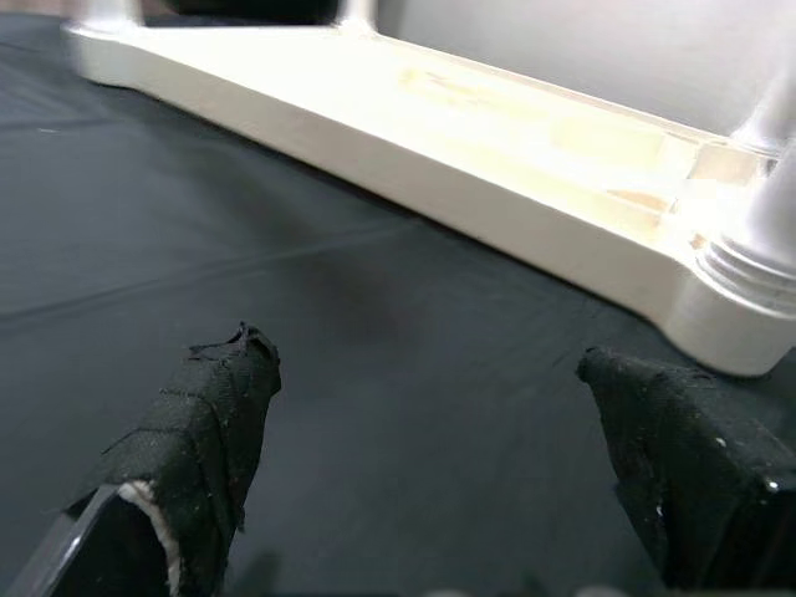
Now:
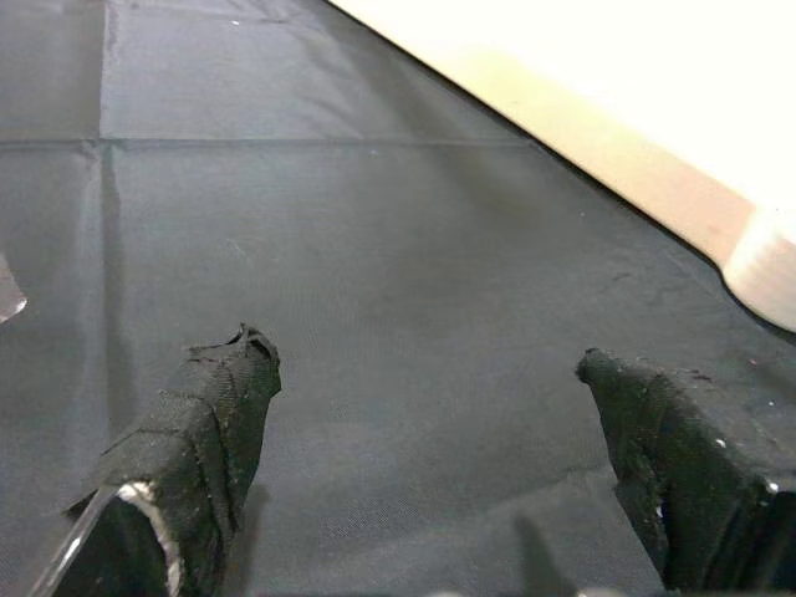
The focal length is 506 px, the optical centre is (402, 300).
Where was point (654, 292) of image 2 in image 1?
hidden
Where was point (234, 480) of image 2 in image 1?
on the gripper
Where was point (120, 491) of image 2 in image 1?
on the gripper
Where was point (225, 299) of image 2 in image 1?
hidden
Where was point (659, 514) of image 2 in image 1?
on the gripper
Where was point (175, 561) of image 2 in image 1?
on the gripper
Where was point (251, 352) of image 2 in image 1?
on the gripper
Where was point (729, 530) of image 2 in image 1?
on the gripper
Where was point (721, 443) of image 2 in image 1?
on the gripper
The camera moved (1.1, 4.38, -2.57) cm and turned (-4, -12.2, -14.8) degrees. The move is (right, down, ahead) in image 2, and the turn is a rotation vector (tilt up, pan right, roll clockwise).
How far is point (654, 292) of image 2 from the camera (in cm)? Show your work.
In image 1: hidden, so can't triangulate
Depth ≈ 22.3 cm
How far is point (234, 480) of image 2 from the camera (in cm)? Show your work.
In image 1: it moves with the camera, so can't triangulate
Depth ≈ 7.8 cm
